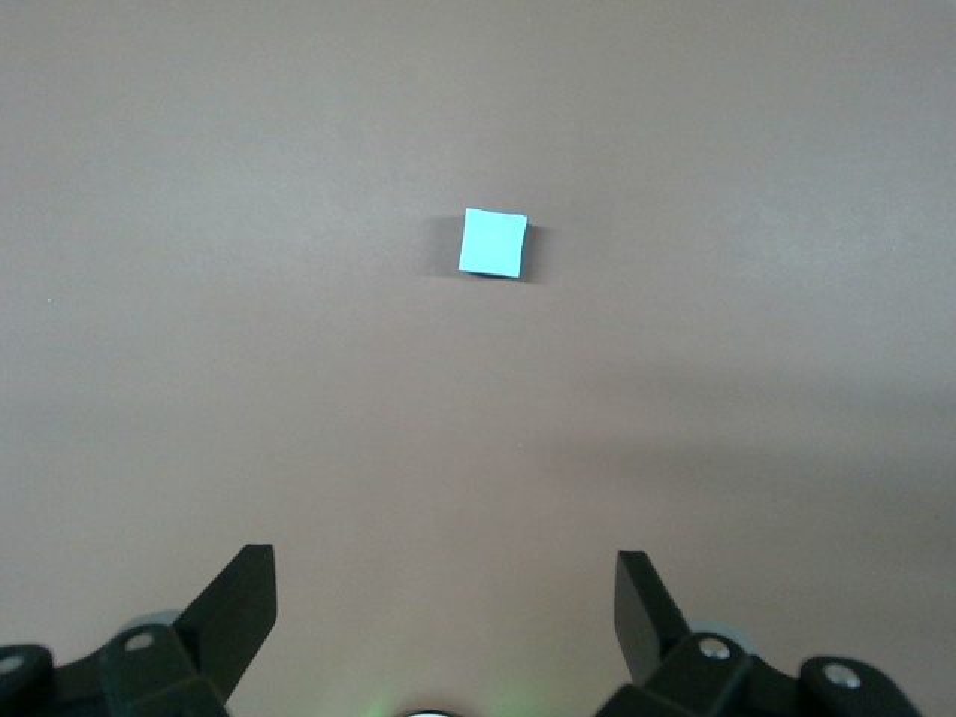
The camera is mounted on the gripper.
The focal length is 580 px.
From this photo, how wide is the sky-blue block, in cm? Just the number.
5.7
